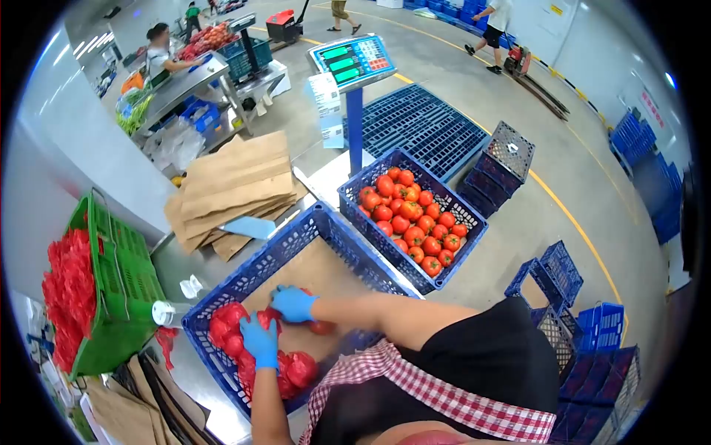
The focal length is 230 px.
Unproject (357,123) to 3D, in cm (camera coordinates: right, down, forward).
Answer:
(2.4, -33.5, 74.1)

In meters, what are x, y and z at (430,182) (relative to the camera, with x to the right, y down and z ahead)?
(0.323, -0.155, 0.877)

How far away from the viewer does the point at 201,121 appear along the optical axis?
1.70 meters

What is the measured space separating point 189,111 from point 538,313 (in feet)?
10.95

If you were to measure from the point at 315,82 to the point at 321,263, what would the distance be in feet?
1.57

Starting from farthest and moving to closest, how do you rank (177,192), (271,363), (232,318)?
(177,192) > (232,318) > (271,363)

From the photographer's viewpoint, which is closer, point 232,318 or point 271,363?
point 271,363

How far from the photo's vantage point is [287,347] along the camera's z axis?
1.791 feet

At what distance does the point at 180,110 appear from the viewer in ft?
5.86

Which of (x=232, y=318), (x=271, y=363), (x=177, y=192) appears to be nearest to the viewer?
(x=271, y=363)

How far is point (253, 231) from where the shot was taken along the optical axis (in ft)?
2.22

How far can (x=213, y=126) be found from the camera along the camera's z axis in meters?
1.75

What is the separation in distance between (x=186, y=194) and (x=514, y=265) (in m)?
2.09

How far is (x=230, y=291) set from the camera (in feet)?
1.65

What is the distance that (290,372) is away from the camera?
0.46 meters

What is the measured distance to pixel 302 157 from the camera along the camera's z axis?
1.89 m

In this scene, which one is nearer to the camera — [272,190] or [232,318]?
[232,318]

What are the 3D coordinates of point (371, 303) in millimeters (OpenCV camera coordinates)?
(34, 139, 364)

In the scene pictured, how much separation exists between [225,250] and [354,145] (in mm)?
584

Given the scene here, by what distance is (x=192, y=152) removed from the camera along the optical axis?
165.6 cm

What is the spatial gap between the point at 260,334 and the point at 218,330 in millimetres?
157

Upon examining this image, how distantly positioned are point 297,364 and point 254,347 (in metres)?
0.11
